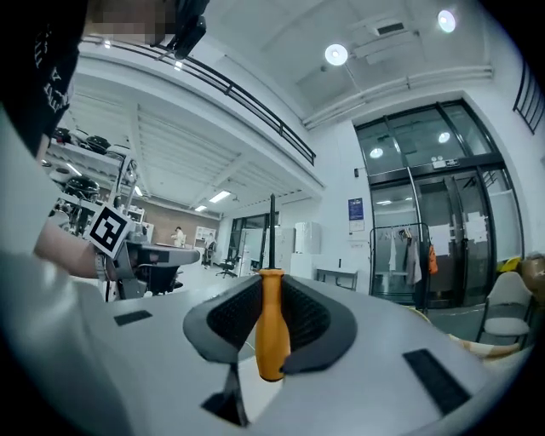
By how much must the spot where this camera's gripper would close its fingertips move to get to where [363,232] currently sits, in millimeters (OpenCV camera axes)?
(1708, 306, 2061)

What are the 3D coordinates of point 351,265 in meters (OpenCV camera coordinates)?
(1.481, 0.983, 2.168)

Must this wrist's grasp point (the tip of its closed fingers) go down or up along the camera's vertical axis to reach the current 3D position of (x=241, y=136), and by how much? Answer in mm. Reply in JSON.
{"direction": "up", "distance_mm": 1063}

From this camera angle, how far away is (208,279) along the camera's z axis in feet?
12.246

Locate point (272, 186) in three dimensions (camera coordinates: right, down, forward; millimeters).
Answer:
(-53, -723, 3367)

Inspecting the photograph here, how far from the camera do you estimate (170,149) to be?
77.39 inches

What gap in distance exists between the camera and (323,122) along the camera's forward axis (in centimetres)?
325.2

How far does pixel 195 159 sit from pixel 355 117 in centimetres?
417.7

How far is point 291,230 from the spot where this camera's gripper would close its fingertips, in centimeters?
283.8

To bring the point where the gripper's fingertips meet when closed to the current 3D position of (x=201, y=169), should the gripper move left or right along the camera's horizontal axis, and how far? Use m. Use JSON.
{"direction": "left", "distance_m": 1.693}

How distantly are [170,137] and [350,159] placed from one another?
3.735m

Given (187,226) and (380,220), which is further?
(187,226)

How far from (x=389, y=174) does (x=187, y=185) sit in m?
5.333

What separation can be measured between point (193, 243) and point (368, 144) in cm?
763.7

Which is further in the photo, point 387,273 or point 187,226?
point 187,226

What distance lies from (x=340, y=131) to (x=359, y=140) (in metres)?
0.599

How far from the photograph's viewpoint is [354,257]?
2161 millimetres

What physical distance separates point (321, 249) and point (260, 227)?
2738 millimetres

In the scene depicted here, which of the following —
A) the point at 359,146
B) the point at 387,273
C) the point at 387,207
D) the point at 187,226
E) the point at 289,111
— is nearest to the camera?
the point at 387,273

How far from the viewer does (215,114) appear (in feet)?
4.165

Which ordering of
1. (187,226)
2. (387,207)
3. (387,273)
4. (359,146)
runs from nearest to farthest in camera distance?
1. (387,273)
2. (387,207)
3. (359,146)
4. (187,226)

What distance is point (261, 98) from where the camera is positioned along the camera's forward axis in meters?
2.433

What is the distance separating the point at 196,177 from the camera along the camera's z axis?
10.036 feet

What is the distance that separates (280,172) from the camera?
2187 millimetres

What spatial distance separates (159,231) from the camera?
4.605 m

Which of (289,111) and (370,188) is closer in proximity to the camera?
(370,188)

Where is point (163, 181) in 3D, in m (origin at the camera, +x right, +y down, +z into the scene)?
(-3.535, -1.031, 3.299)
